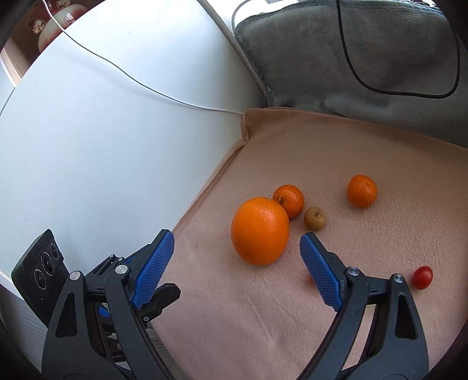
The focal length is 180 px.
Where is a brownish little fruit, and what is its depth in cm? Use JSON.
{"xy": [314, 217], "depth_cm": 17.7}
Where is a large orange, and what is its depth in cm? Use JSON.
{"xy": [260, 222], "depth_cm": 17.1}
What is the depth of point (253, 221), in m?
0.17
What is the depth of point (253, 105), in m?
0.34
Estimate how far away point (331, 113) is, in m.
0.25
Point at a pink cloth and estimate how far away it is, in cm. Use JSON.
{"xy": [239, 321], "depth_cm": 16.2}
